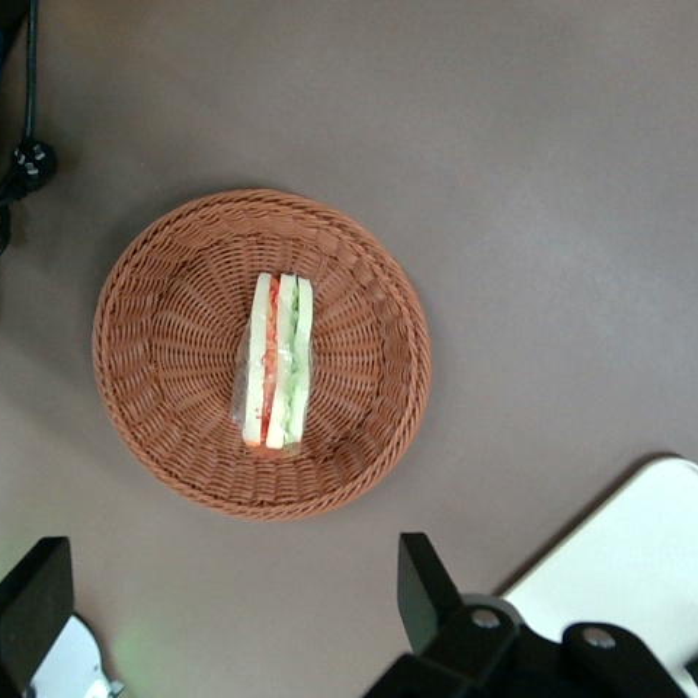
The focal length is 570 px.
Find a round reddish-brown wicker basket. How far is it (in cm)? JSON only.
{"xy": [146, 422], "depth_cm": 53.3}
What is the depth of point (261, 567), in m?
0.603
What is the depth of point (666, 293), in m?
0.481
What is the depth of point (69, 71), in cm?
48.5
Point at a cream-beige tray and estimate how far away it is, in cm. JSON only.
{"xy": [652, 567], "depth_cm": 55.3}
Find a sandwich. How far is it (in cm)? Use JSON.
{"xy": [277, 365], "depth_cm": 44.5}
